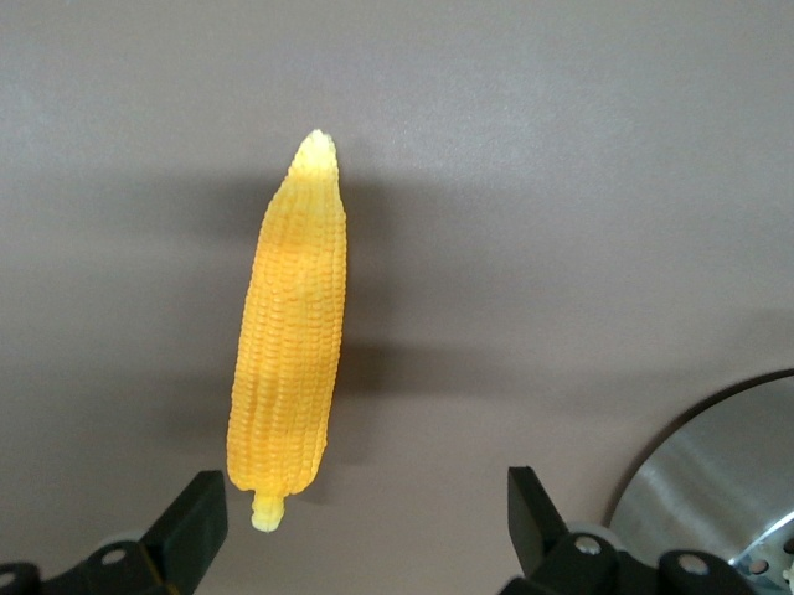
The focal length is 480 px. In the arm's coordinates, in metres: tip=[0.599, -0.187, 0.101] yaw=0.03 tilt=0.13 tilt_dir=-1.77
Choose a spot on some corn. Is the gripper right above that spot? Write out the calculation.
Corn: at (290, 335)
Going straight down, the gripper lands at: (383, 366)
Error right in the image: about -0.040 m
Error up in the image: about 0.030 m
Image right, in the arm's axes = (cos(yaw), sin(yaw)) = (cos(0.03), sin(0.03)) = (1.000, 0.030)
Image up, in the arm's axes = (-sin(yaw), cos(yaw)) = (-0.030, 1.000)
Move = error right * image right + error up * image up = -0.040 * (1.000, 0.030) + 0.030 * (-0.030, 1.000) = (-0.041, 0.029) m
Target = tip + move = (0.599, -0.187) + (-0.041, 0.029) = (0.558, -0.158) m
Distance to move = sqrt((-0.041)^2 + 0.029^2) = 0.050 m
Lined up (within 0.02 m)? 0.050 >= 0.02, so no
